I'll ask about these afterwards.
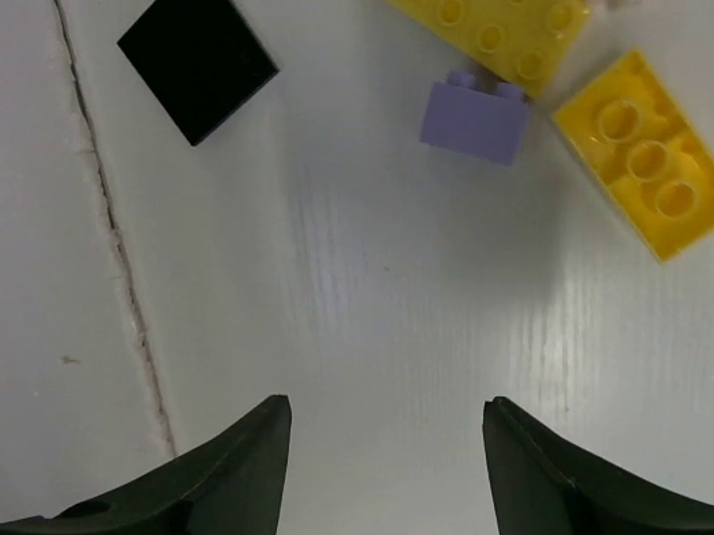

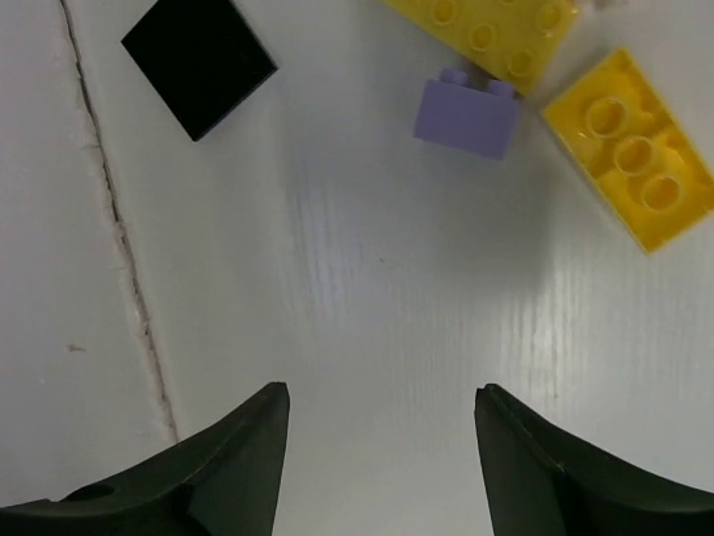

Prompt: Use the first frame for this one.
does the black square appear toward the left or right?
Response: Left

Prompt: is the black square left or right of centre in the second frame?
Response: Left

